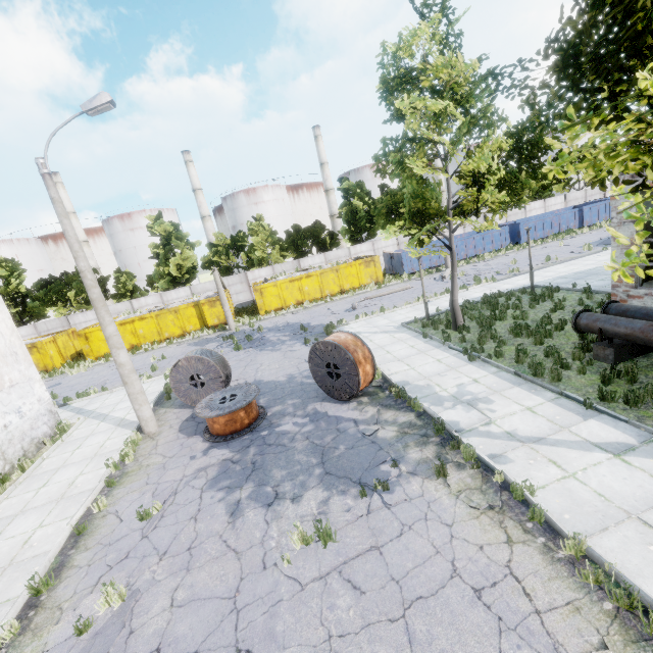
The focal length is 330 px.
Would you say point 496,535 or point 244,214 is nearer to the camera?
point 496,535

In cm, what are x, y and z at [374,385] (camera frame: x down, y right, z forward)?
(196, 162, 1091)

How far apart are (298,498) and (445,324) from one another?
408 inches

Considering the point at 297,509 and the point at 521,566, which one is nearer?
the point at 521,566

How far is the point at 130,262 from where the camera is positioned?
58.7 metres

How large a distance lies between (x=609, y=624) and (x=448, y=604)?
1.78 m

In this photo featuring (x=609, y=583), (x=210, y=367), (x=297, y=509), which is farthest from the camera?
(x=210, y=367)

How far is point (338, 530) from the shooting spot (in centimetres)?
586

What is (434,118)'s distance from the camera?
11.4m

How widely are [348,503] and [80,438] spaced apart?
11.4m

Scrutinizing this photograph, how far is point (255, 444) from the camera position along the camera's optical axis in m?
9.19

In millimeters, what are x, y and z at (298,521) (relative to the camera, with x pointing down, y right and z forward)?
(3497, -502, 5844)

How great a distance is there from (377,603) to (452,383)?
6.58 metres

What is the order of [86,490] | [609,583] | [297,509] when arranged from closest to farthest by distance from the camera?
1. [609,583]
2. [297,509]
3. [86,490]

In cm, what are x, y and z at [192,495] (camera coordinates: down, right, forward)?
(399, -317, 771)

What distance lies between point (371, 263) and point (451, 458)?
24.4m

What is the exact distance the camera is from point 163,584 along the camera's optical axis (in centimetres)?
564

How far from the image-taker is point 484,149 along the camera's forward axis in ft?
35.9

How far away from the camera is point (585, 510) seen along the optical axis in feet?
17.0

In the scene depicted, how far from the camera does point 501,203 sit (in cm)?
1177

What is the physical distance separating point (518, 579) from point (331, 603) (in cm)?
264

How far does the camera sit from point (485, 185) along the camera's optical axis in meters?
11.5

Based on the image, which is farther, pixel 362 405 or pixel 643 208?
pixel 362 405
